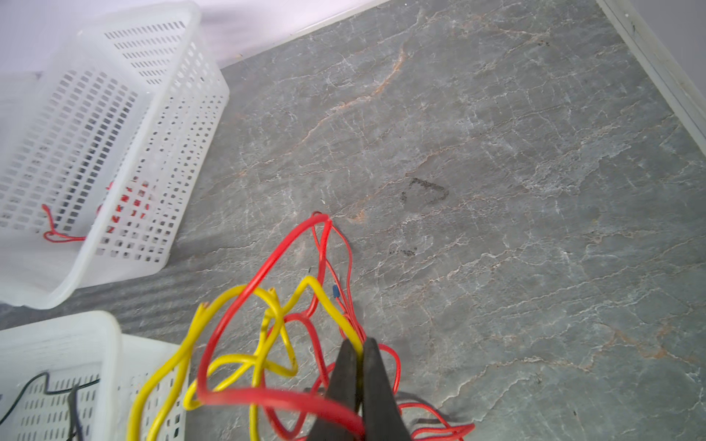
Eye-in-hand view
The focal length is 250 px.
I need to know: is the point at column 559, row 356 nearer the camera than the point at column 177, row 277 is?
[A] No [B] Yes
[B] Yes
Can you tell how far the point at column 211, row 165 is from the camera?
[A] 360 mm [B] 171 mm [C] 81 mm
[A] 360 mm
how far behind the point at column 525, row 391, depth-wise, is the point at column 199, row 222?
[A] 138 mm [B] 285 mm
[A] 138 mm
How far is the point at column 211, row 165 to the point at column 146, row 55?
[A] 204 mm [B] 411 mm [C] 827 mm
[A] 204 mm
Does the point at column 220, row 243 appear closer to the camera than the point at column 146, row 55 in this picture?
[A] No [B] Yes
[B] Yes
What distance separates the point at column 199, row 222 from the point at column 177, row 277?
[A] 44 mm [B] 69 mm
[B] 69 mm
